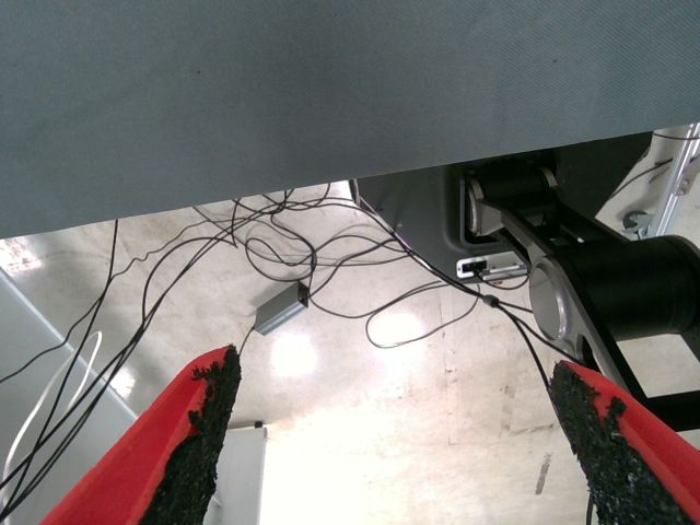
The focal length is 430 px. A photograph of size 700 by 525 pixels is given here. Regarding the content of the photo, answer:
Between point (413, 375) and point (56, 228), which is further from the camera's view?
point (413, 375)

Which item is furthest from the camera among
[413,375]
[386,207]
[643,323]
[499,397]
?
[499,397]

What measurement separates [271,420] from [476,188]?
157.0 centimetres

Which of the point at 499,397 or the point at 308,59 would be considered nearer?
the point at 308,59

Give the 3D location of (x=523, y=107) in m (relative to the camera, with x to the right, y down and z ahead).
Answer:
(0.080, -0.077, 0.204)

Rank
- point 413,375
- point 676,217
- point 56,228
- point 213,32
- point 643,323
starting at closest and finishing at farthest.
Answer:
point 213,32 < point 56,228 < point 643,323 < point 676,217 < point 413,375

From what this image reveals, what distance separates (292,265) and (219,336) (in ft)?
1.492

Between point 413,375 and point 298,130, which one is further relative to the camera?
point 413,375

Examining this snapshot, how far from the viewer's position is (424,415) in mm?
2055

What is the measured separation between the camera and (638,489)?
6.8cm

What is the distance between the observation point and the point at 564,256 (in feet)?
1.735

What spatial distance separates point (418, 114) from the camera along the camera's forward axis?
0.202 metres

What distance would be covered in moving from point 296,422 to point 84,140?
1.995m

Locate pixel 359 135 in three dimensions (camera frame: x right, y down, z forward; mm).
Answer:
(1, -64, 206)

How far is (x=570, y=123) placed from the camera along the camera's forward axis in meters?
0.211

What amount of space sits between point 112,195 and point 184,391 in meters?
0.177

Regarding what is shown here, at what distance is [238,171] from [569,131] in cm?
16.8

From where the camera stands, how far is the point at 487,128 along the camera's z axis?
209mm

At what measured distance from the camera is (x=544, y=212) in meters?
0.785

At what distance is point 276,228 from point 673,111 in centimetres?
115.8

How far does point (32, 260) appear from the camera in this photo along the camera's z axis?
131.1 centimetres

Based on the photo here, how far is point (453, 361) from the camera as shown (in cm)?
179.1

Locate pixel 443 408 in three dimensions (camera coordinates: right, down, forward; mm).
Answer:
(412, 678, 2029)
